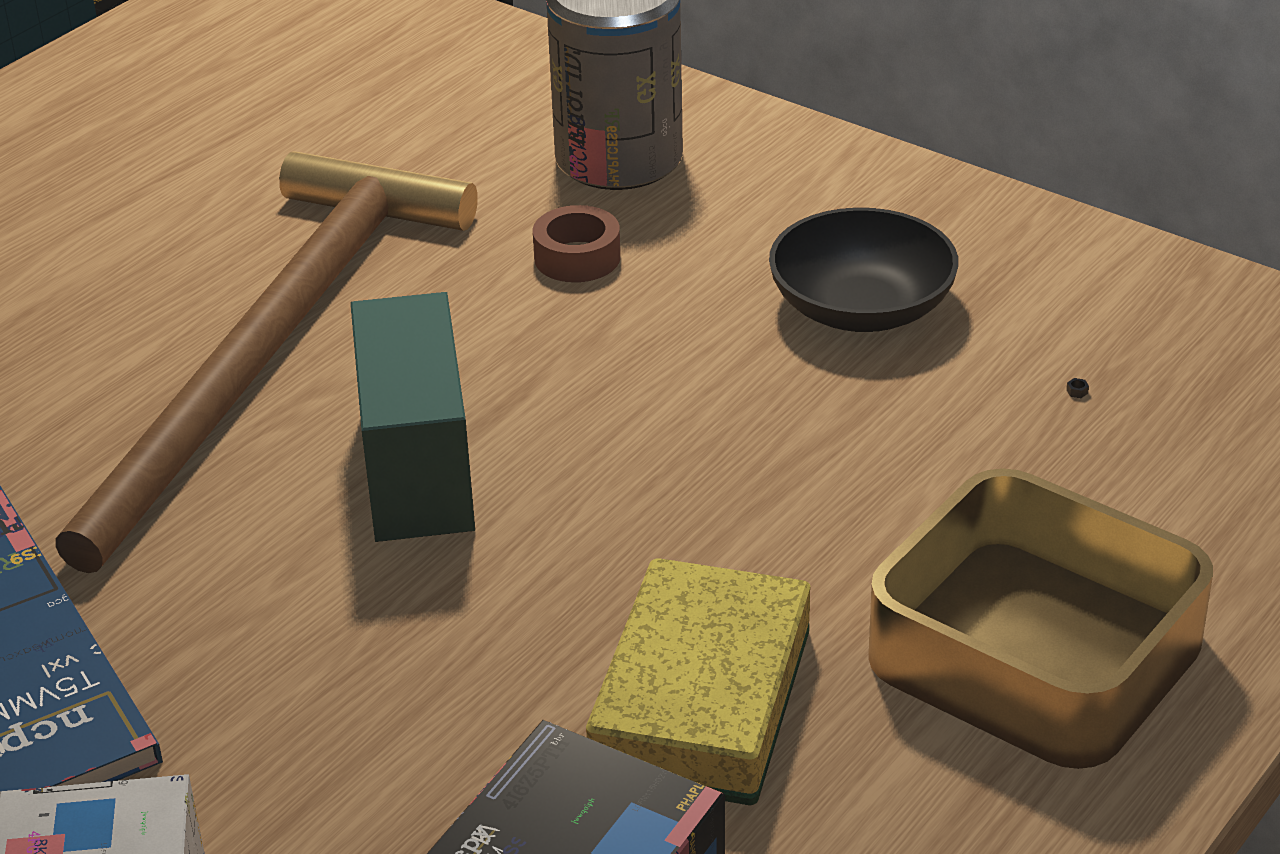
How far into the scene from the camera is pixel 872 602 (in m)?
1.042

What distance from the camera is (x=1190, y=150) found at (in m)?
1.609

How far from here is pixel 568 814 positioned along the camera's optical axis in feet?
2.284

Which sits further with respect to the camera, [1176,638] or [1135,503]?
[1135,503]

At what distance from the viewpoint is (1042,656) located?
3.479 feet

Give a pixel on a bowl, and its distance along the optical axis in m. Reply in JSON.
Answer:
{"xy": [863, 268], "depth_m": 1.300}

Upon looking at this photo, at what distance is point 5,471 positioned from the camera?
3.895 ft

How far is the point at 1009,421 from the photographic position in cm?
119.8

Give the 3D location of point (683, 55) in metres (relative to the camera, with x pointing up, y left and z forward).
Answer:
(0.284, -0.033, 1.849)

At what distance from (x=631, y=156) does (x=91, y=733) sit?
493mm

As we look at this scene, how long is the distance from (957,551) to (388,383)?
27.3 centimetres

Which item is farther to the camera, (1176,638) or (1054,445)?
(1054,445)

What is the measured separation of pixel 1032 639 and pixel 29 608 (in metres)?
0.449

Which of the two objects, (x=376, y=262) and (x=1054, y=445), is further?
(x=376, y=262)

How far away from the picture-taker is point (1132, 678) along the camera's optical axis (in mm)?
996

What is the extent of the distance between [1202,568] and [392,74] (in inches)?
25.85

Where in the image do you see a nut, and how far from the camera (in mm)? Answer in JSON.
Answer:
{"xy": [1077, 388], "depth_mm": 1210}

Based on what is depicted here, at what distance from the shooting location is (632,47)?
1318 mm

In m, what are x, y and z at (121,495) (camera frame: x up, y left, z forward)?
(-0.032, 0.243, 1.132)
